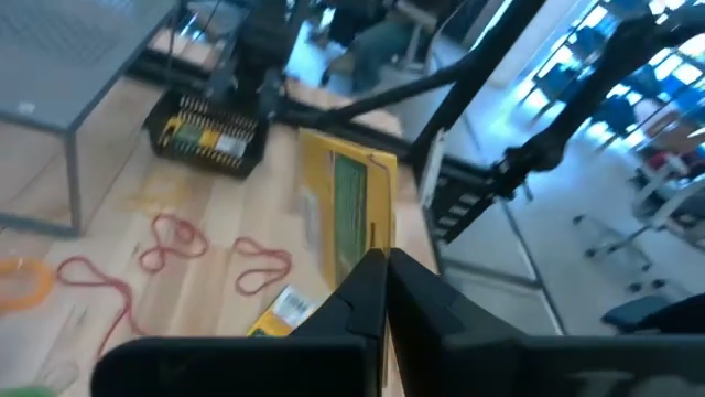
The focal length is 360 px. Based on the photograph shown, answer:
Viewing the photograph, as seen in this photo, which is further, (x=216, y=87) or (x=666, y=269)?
(x=666, y=269)

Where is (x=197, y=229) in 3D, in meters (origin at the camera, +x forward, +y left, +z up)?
(0.443, 0.196, -0.035)

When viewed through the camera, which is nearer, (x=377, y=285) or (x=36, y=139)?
(x=377, y=285)

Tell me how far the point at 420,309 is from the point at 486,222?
241.2 cm

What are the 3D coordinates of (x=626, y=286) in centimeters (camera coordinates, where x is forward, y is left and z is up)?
(252.0, -193.9, -60.2)

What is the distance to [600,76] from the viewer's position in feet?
2.119

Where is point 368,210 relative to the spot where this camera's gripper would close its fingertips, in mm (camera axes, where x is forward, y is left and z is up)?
(9, 6, 16)

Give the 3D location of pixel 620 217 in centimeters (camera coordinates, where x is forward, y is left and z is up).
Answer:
(325.6, -245.4, -14.8)

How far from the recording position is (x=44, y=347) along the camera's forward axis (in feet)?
0.999

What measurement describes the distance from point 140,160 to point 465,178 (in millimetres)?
617

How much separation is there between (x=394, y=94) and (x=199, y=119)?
332 mm

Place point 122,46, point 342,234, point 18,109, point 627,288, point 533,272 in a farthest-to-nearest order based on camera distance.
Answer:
point 627,288, point 533,272, point 122,46, point 18,109, point 342,234

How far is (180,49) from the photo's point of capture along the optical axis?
0.669 m

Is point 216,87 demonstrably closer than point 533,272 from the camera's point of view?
Yes

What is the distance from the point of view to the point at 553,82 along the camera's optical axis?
403.8 centimetres

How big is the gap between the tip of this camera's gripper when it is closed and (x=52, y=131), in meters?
0.310

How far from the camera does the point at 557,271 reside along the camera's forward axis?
2273 mm

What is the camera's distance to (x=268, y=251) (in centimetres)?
46.7

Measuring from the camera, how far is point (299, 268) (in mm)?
471

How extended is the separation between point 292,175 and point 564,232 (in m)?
2.703

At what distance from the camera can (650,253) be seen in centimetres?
283.5

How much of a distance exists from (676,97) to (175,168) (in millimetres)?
5390

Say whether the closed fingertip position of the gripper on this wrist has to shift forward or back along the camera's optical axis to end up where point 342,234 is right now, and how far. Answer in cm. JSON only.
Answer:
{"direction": "forward", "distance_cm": 2.4}

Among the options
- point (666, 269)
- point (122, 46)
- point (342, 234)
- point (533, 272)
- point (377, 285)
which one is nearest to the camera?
point (377, 285)

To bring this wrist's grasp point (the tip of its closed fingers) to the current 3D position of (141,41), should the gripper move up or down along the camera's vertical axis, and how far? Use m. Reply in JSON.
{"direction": "up", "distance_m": 0.198}

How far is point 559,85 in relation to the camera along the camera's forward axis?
398.4 cm

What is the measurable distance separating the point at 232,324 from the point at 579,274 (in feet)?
8.545
